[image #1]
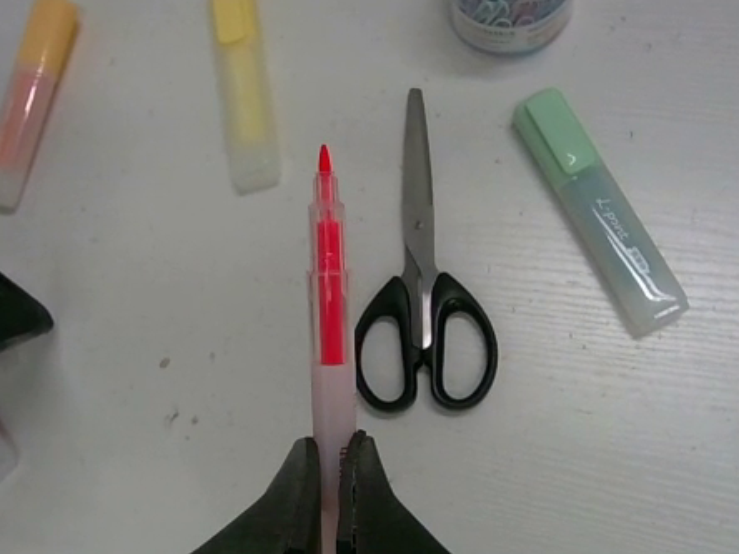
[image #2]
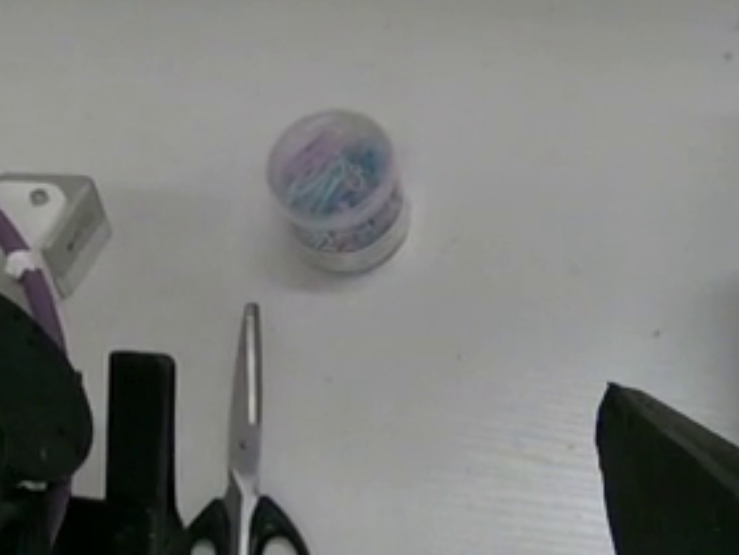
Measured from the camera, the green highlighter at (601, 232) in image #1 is 27.7 cm away.
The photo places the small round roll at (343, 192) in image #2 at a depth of 46.7 cm.
